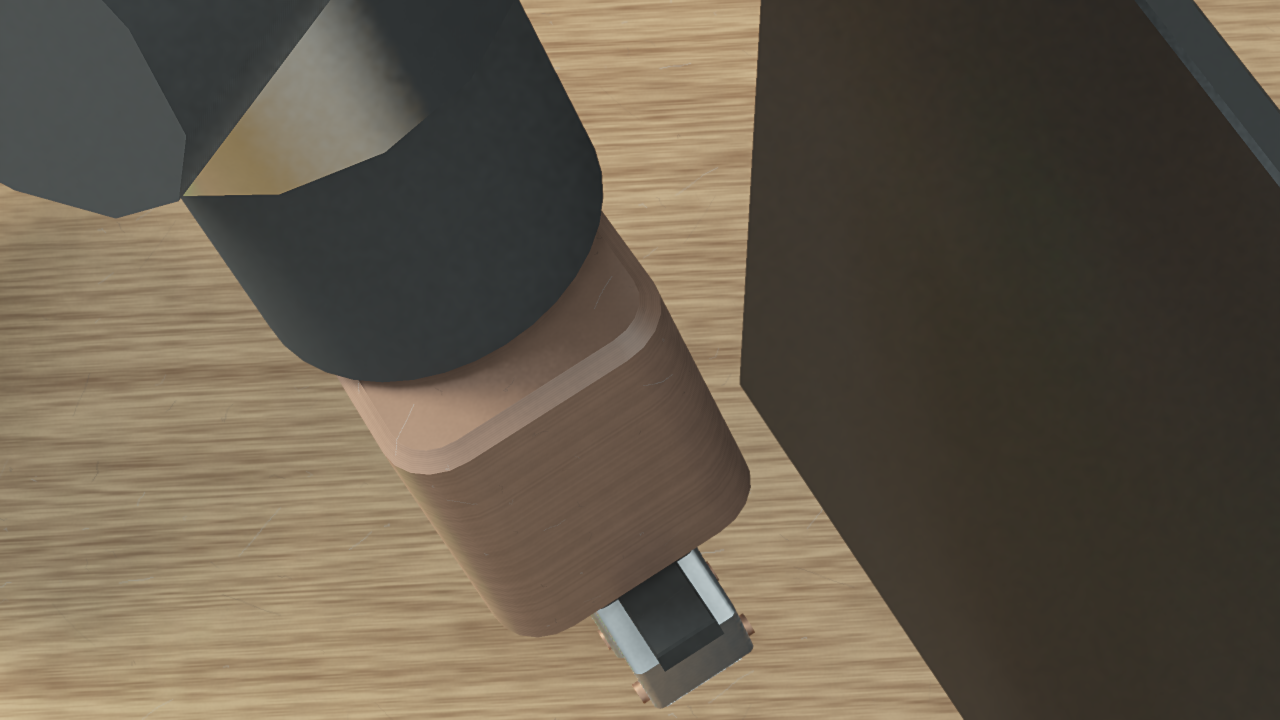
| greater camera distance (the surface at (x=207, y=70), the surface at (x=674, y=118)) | The surface at (x=674, y=118) |
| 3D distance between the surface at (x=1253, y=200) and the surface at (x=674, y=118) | 541 mm |
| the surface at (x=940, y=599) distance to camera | 752 mm |
